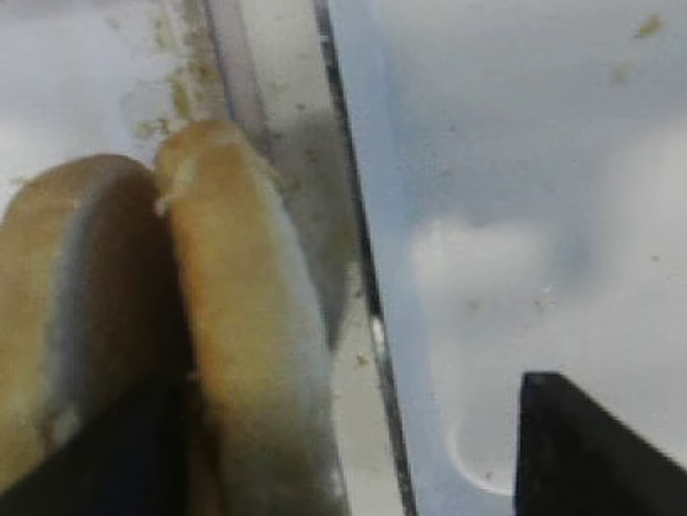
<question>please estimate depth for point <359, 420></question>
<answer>~20.2 cm.</answer>
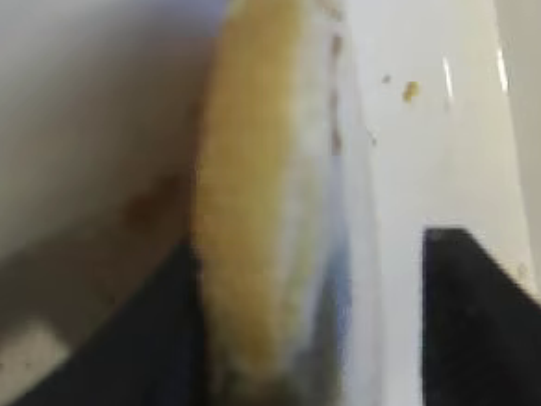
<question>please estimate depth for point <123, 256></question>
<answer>~15.3 cm.</answer>
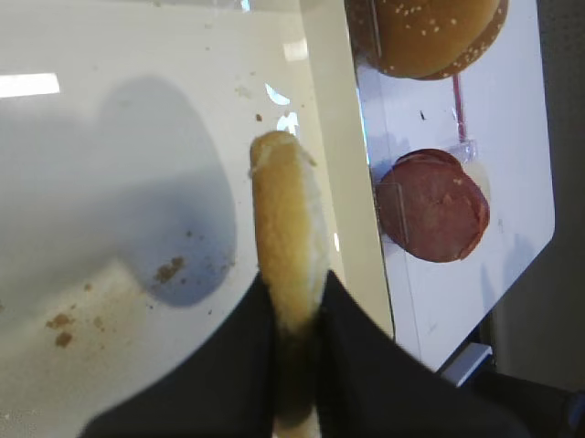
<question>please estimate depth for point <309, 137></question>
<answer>~25.1 cm.</answer>
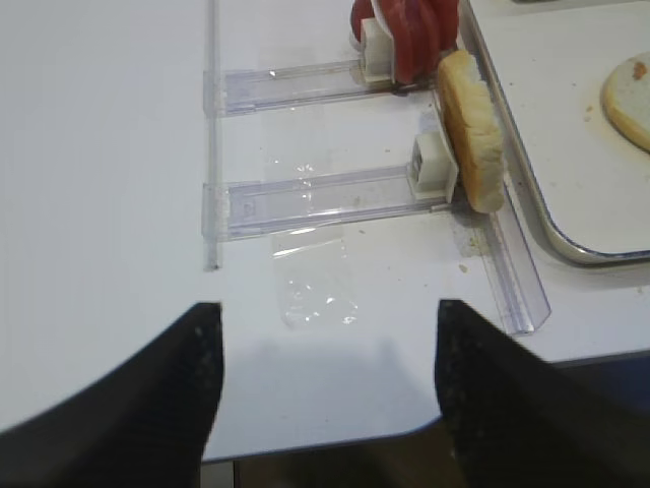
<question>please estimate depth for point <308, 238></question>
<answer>~30.4 cm.</answer>
